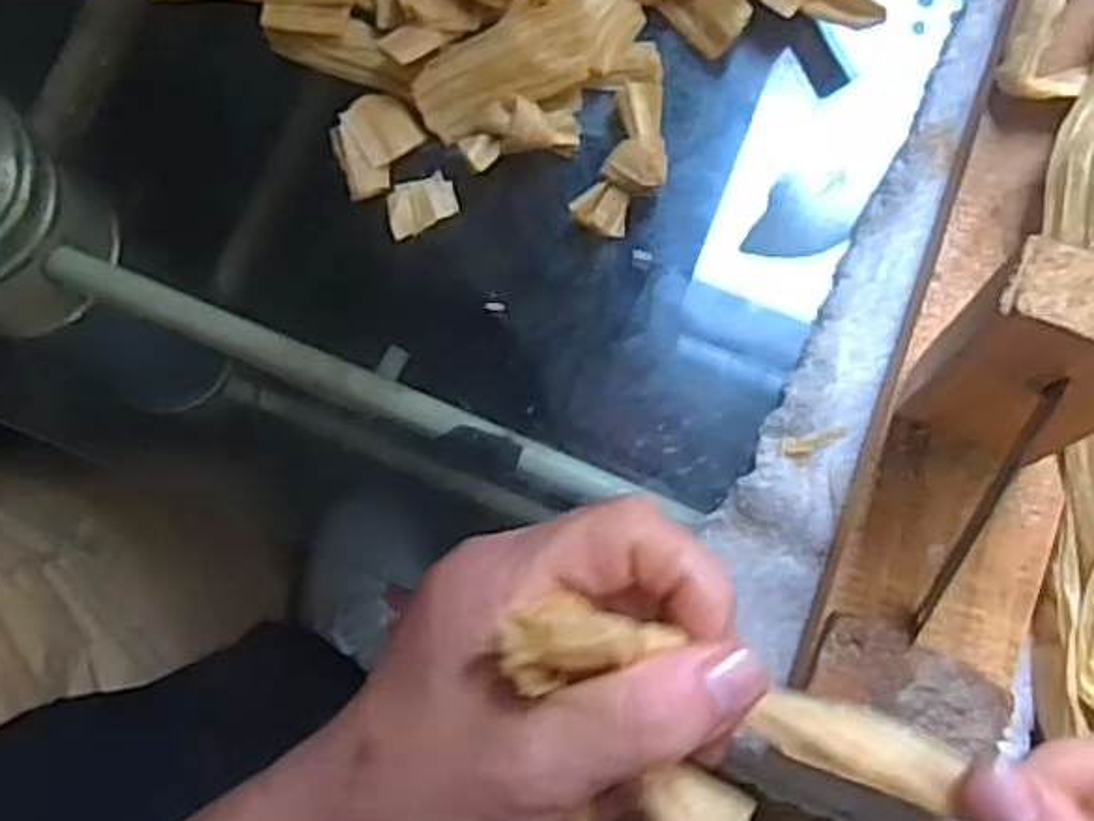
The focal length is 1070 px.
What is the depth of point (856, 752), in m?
0.248
